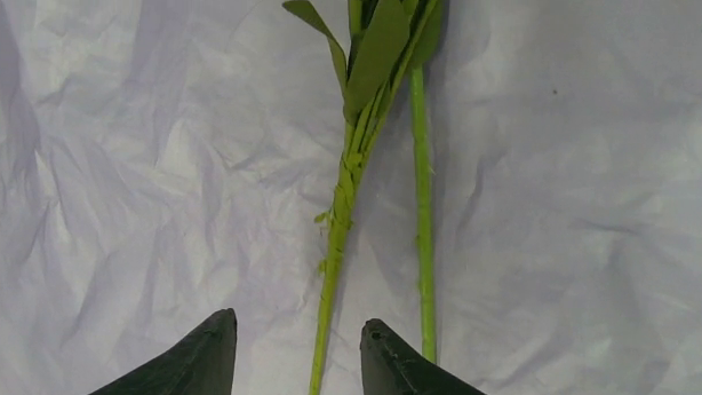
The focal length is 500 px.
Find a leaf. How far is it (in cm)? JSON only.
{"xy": [389, 30], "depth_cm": 13.4}
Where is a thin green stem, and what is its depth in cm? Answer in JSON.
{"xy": [419, 99], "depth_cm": 16.1}
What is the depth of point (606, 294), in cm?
16.0
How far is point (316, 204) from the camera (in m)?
0.194
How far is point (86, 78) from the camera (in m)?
0.212
